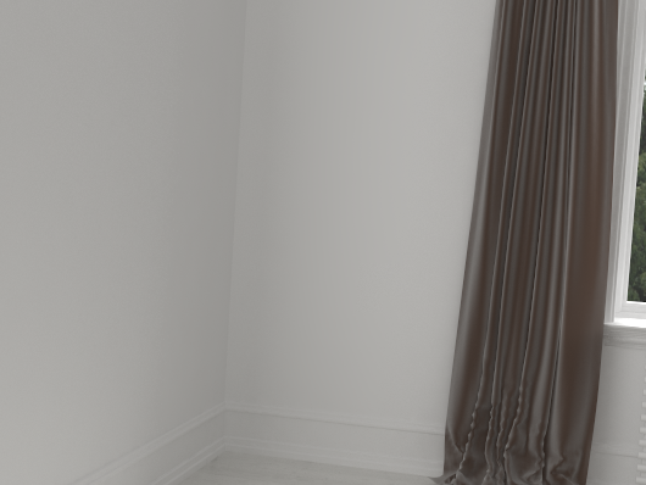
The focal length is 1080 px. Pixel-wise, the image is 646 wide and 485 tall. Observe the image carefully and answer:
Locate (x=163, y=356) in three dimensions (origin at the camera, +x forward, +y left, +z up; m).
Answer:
(3.80, 0.56, -0.41)

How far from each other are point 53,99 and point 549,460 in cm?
242

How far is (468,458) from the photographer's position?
424cm

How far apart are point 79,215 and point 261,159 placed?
1.62 meters

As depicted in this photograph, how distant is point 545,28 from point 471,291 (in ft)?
3.40

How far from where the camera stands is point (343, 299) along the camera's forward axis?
4.50m

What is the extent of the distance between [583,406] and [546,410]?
0.43ft

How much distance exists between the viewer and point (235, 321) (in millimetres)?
4586

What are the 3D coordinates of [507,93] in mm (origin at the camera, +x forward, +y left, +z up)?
(4257, -700, 570)

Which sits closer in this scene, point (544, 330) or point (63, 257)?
point (63, 257)

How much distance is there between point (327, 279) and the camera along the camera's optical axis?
451cm

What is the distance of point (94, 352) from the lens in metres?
3.18

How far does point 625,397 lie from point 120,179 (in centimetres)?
219

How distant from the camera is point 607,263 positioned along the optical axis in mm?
4177

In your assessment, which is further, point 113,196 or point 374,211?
point 374,211

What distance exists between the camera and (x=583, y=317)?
4.16 m

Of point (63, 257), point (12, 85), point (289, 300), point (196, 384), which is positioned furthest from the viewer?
point (289, 300)

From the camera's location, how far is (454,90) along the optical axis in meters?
4.39

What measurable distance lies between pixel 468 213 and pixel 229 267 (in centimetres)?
101

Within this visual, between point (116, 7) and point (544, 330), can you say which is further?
point (544, 330)

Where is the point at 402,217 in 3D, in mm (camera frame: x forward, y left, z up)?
(4440, -319, 100)

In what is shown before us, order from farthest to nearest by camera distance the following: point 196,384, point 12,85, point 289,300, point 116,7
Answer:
point 289,300 > point 196,384 > point 116,7 > point 12,85

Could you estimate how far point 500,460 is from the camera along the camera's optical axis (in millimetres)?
4228
